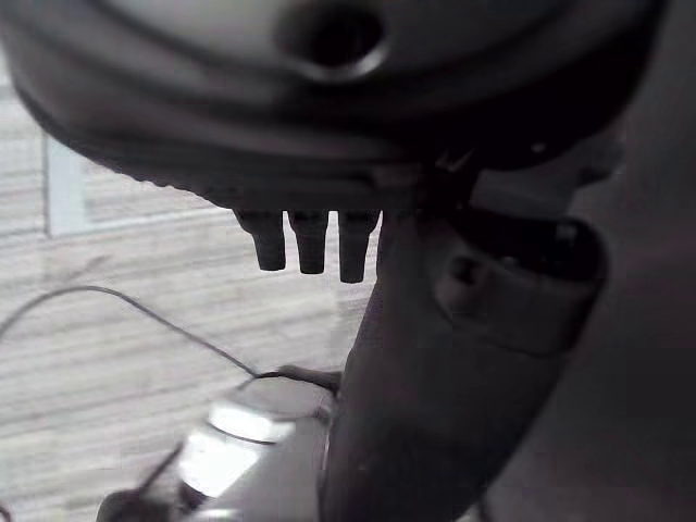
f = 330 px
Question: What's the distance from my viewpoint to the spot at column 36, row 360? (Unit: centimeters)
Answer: 59.7

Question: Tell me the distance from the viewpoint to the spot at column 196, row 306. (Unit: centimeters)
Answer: 61.2

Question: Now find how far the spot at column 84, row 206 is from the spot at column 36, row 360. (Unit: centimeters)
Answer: 29.9

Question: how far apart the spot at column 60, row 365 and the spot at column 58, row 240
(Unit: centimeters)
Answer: 23.4

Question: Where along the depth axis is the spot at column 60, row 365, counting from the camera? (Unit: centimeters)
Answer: 59.7

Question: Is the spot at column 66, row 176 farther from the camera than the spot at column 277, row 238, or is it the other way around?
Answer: spot at column 66, row 176

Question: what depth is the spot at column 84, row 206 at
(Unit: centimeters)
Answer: 62.4

